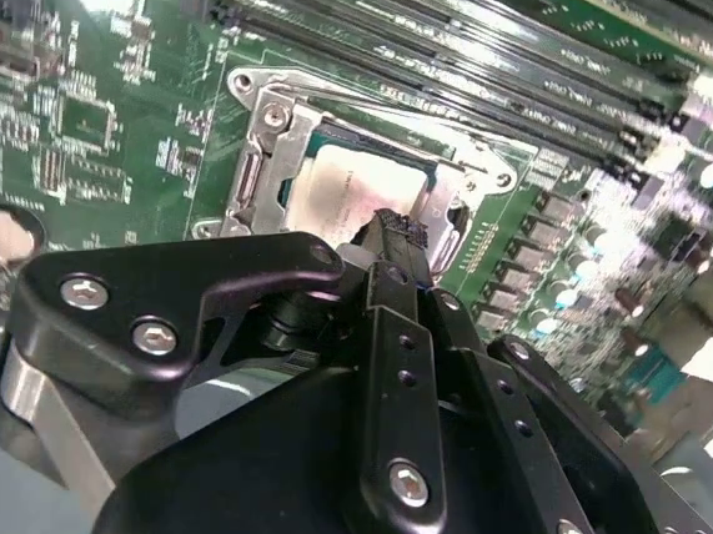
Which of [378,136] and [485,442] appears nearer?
[485,442]

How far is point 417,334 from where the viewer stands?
97 mm

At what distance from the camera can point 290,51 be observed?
0.495ft

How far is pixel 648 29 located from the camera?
0.122 metres

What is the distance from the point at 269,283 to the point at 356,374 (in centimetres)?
2.5

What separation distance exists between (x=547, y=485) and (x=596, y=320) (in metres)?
0.156

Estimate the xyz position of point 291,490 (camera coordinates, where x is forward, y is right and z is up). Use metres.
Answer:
(0.061, -0.008, -0.028)

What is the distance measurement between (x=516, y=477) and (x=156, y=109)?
0.148 meters

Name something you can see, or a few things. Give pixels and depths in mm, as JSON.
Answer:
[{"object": "cpu", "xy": [341, 187], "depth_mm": 166}, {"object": "cover", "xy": [274, 159], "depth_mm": 163}]

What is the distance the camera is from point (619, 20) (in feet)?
0.400

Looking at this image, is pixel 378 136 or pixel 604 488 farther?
pixel 378 136

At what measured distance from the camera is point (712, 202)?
182 millimetres

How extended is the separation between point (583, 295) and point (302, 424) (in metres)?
0.166

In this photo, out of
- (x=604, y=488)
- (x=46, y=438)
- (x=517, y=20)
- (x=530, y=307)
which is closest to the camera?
(x=46, y=438)

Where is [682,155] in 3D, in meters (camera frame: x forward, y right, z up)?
(0.154, 0.102, 0.035)

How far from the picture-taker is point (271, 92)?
0.500 ft

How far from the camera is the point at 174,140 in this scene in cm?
16.4

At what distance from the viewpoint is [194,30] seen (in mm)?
148
